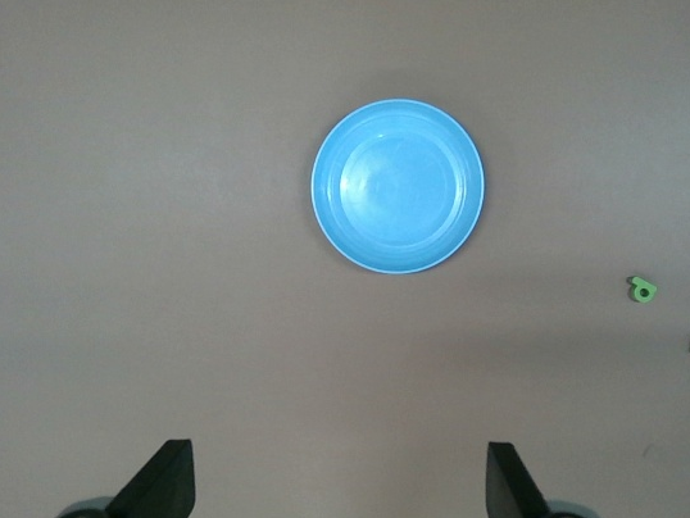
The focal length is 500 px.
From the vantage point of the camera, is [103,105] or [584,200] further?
[103,105]

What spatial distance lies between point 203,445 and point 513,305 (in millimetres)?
441

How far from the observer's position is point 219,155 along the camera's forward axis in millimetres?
619

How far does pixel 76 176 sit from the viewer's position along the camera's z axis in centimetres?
63.9

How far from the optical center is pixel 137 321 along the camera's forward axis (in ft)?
2.126

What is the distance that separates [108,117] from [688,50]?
27.12 inches

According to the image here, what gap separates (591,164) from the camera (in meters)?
0.578

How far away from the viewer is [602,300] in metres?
0.589

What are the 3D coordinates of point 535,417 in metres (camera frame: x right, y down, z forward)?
(0.242, 0.201, 0.608)

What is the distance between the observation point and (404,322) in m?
0.614

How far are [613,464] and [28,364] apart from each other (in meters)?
0.773

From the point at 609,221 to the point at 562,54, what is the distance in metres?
0.203

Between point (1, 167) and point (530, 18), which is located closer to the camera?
point (530, 18)

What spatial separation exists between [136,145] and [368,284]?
33.2cm

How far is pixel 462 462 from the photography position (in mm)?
622

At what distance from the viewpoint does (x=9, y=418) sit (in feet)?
2.220

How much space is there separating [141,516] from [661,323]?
64.0 centimetres

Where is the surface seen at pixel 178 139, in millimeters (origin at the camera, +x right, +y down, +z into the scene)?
(-202, -145, 622)

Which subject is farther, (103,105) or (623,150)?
(103,105)

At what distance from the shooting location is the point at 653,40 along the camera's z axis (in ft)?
1.836

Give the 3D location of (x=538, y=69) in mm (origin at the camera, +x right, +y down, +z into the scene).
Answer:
(225, -220, 575)
